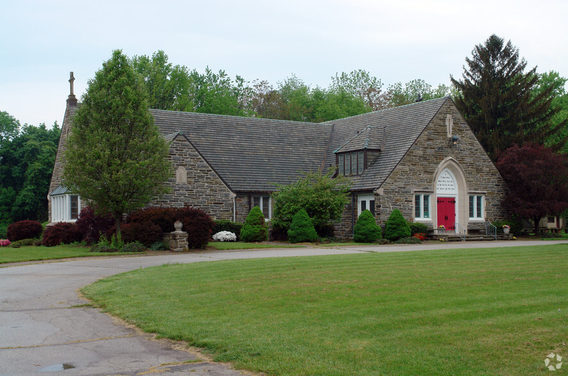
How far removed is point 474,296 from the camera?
10.8m

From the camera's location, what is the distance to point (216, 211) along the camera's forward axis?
32.7 meters

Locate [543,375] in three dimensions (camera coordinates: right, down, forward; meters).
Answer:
(2.79, 2.01, 6.15)

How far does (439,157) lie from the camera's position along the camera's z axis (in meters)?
35.5

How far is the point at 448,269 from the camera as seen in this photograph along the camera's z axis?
15.0 m

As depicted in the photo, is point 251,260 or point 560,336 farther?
point 251,260

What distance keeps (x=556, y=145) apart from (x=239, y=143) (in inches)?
1003

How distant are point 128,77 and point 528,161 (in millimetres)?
24710

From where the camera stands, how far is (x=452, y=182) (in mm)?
36656

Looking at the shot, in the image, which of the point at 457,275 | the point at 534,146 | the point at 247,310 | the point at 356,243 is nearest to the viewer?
the point at 247,310

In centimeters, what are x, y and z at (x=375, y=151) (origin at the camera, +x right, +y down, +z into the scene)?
(575, -226, 3584)

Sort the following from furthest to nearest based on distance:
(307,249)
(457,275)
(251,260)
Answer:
(307,249), (251,260), (457,275)

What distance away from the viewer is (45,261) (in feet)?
69.4

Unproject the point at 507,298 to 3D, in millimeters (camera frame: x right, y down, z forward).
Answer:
(4063, 2017, 10398)

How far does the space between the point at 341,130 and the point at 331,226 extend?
11.2 m

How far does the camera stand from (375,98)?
74500 mm

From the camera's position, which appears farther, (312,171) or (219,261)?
(312,171)

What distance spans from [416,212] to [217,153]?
12806mm

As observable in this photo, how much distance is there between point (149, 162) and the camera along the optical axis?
26.3m

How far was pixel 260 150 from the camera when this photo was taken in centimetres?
3838

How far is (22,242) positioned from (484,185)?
28.1 metres

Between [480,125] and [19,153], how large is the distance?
150ft

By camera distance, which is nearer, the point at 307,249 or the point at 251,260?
the point at 251,260
